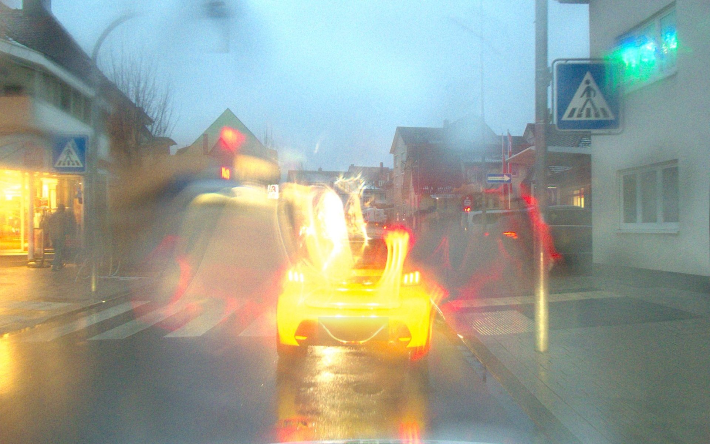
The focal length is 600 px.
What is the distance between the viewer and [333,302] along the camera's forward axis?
238 inches

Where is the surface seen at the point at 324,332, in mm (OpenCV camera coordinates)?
(-361, 1088, 5979)

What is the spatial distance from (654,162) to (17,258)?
17985mm

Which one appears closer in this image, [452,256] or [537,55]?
[537,55]

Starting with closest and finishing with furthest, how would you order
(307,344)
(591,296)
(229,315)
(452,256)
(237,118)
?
(307,344)
(229,315)
(591,296)
(452,256)
(237,118)

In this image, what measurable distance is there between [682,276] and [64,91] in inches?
930

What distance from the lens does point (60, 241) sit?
17245 mm

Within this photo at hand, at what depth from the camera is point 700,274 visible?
33.7 ft

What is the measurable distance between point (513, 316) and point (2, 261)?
16.1m

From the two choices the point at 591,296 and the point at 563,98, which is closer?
the point at 563,98

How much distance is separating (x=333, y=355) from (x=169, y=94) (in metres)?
13.9

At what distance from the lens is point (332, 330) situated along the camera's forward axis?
5899mm

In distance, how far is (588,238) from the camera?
48.3ft

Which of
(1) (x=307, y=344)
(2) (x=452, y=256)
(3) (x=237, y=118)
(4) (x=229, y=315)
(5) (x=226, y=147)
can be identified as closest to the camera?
(1) (x=307, y=344)

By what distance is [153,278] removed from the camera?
16.1 meters

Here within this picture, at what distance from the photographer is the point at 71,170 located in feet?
42.0

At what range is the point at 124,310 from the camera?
10.8 m

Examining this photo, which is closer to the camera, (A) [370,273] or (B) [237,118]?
(A) [370,273]

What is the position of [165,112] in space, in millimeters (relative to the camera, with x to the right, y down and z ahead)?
(-5717, -2958, 17458)

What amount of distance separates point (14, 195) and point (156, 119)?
1086cm

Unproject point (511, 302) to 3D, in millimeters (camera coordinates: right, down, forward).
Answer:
(2684, 1428, 10593)

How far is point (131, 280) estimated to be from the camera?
1558 centimetres

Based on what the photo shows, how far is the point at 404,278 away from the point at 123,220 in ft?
75.3
